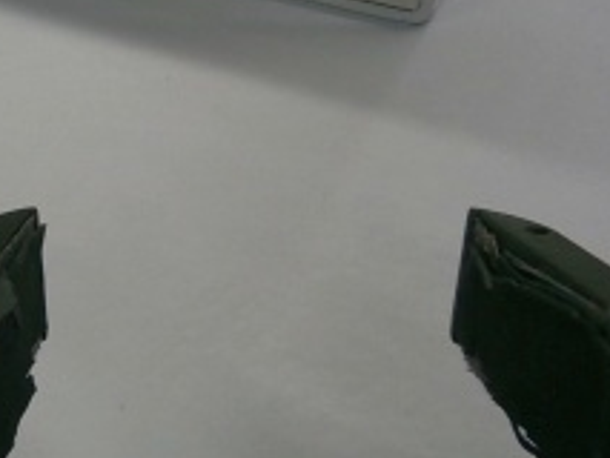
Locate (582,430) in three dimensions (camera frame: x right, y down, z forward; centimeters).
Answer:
(3.1, 2.3, 7.9)

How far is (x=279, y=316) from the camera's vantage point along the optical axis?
177 millimetres

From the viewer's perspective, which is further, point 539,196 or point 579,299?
point 539,196

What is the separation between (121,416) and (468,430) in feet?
0.289

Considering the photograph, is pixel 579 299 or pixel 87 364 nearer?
pixel 579 299

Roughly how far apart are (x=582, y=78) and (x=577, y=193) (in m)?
0.046

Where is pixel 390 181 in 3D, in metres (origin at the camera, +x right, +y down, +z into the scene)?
(0.025, -0.015, 0.200)

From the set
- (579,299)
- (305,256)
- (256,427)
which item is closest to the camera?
(579,299)

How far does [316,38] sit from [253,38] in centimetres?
2.3

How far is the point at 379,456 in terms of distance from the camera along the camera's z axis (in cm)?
16.0

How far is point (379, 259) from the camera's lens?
0.187 m

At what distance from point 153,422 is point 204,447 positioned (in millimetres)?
15

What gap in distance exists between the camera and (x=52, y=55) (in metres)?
0.229

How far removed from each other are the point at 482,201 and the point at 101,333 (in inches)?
4.68

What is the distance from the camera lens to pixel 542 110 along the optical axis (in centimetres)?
21.4

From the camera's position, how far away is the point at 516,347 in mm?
89

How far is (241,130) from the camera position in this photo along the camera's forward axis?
0.211m

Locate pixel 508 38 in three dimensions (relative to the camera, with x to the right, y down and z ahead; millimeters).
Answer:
(69, -67, 230)

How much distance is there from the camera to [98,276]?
18.3 cm

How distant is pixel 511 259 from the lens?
0.090m

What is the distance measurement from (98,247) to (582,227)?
142 millimetres

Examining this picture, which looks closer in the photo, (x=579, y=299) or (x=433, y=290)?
(x=579, y=299)

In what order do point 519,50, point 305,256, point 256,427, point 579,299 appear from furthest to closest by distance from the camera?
1. point 519,50
2. point 305,256
3. point 256,427
4. point 579,299
